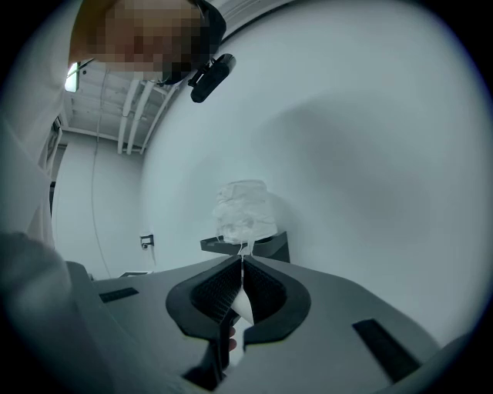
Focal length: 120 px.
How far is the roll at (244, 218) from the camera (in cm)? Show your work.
Real size ≈ 9.9 cm
Edges: (238, 181), (249, 244)
Apparent size = √((249 - 238)² + (244 - 181)²) = 64 px
Depth = focal length × real size / apparent size = 120 × 9.9 / 64 = 18.6 cm
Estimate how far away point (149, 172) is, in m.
1.09
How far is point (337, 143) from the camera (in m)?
0.17
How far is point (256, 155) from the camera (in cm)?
27.7
